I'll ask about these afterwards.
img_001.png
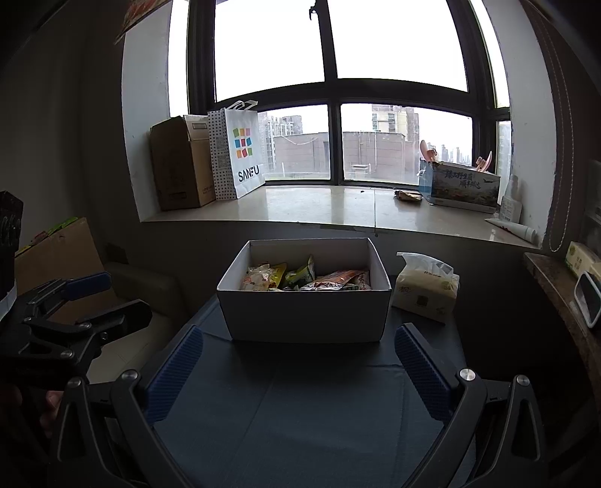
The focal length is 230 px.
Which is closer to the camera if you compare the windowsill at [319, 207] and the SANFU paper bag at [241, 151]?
The windowsill.
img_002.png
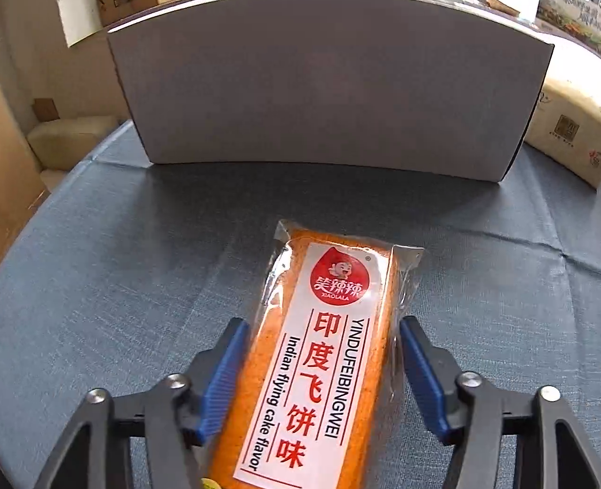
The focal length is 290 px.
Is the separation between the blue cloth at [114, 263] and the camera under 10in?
Yes.
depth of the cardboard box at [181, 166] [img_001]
31.5in.
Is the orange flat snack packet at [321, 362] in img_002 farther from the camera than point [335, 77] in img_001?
No.
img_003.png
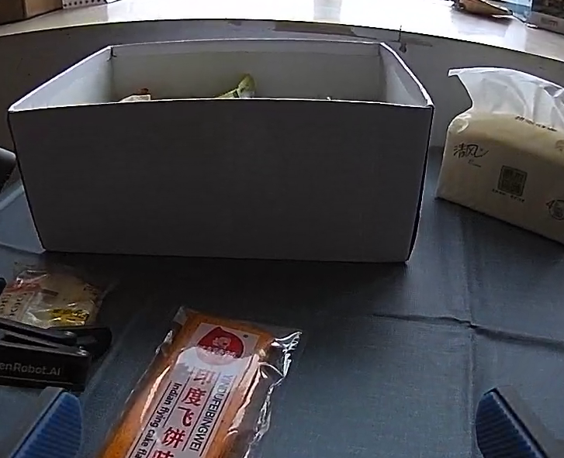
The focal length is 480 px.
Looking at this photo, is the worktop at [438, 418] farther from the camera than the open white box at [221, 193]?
No.
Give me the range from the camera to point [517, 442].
3.3in.
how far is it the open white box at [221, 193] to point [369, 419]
6.9in.
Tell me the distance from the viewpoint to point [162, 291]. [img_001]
33.0in.
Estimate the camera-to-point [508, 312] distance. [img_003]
11.8in.
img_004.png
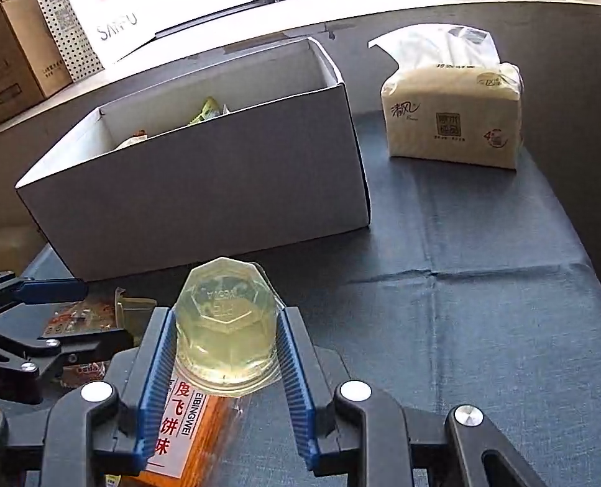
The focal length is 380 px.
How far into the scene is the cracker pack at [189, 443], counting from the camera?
7.2in.
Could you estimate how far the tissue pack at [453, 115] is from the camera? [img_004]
12.5in.
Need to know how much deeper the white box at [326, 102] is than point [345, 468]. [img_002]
3.3in.
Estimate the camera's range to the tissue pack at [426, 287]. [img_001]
16.0in.
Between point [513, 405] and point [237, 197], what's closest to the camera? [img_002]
Point [513, 405].
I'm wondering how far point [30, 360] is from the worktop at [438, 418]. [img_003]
8.1in.
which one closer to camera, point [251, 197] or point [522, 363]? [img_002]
Point [522, 363].
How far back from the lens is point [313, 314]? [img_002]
4.6in.
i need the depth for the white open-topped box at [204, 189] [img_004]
11.0in.
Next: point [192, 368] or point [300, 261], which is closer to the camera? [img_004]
Point [192, 368].
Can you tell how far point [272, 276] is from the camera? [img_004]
11.6in.
